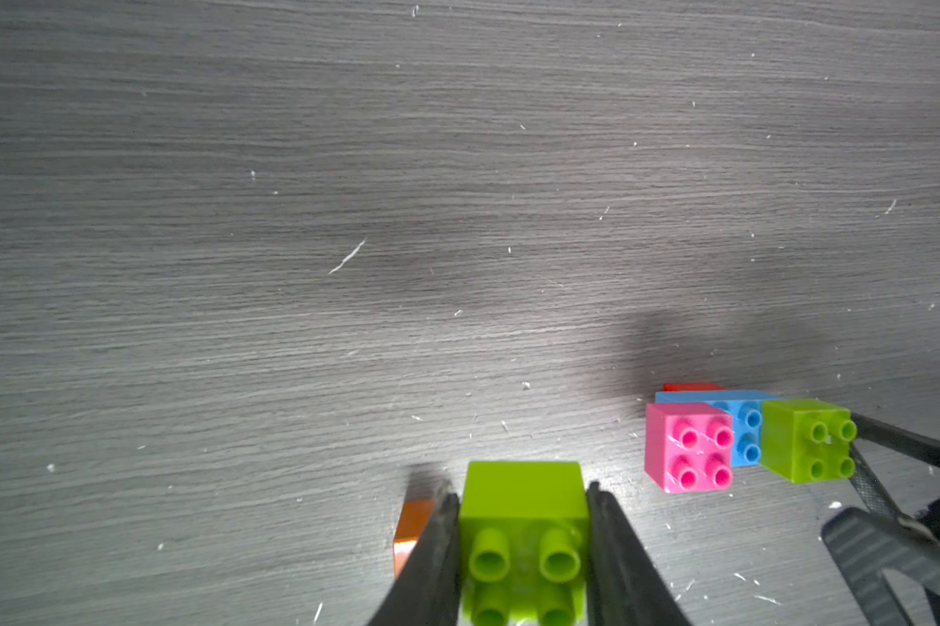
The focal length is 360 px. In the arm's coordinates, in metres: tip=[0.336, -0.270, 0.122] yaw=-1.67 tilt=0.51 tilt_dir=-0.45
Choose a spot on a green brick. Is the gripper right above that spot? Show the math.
Green brick: at (522, 510)
Where the gripper would land: (519, 516)
Error right in the image ≈ -0.002 m
Error up in the image ≈ 0.009 m
Image right, in the arm's axes = (cos(yaw), sin(yaw)) = (cos(-1.67), sin(-1.67)) = (-0.099, -0.995)
Image up, in the arm's axes = (-sin(yaw), cos(yaw)) = (0.995, -0.099)
Move = error right × image right + error up × image up = -0.002 × (-0.099, -0.995) + 0.009 × (0.995, -0.099) = (0.009, 0.001) m
Goal = tip + move = (0.336, -0.270) + (0.009, 0.001) = (0.345, -0.269) m
Distance to move = √(0.009² + 0.001²) = 0.009 m
Lined up (within 0.02 m)? 0.009 < 0.02, so yes
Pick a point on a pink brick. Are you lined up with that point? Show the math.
Pink brick: at (688, 429)
Where the gripper would land: (519, 516)
Error right in the image ≈ 0.079 m
Error up in the image ≈ 0.005 m
Image right, in the arm's axes = (cos(yaw), sin(yaw)) = (cos(-1.67), sin(-1.67)) = (-0.099, -0.995)
Image up, in the arm's axes = (-sin(yaw), cos(yaw)) = (0.995, -0.099)
Move = error right × image right + error up × image up = 0.079 × (-0.099, -0.995) + 0.005 × (0.995, -0.099) = (-0.003, -0.079) m
Goal = tip + move = (0.336, -0.270) + (-0.003, -0.079) = (0.333, -0.349) m
Distance to move = √((-0.003)² + (-0.079)²) = 0.079 m
Lined up (within 0.02 m)? 0.079 ≥ 0.02, so no
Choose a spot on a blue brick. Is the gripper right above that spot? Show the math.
Blue brick: at (742, 402)
Where the gripper would land: (519, 516)
Error right in the image ≈ 0.121 m
Error up in the image ≈ 0.009 m
Image right, in the arm's axes = (cos(yaw), sin(yaw)) = (cos(-1.67), sin(-1.67)) = (-0.099, -0.995)
Image up, in the arm's axes = (-sin(yaw), cos(yaw)) = (0.995, -0.099)
Move = error right × image right + error up × image up = 0.121 × (-0.099, -0.995) + 0.009 × (0.995, -0.099) = (-0.003, -0.121) m
Goal = tip + move = (0.336, -0.270) + (-0.003, -0.121) = (0.333, -0.391) m
Distance to move = √((-0.003)² + (-0.121)²) = 0.121 m
Lined up (within 0.02 m)? 0.121 ≥ 0.02, so no
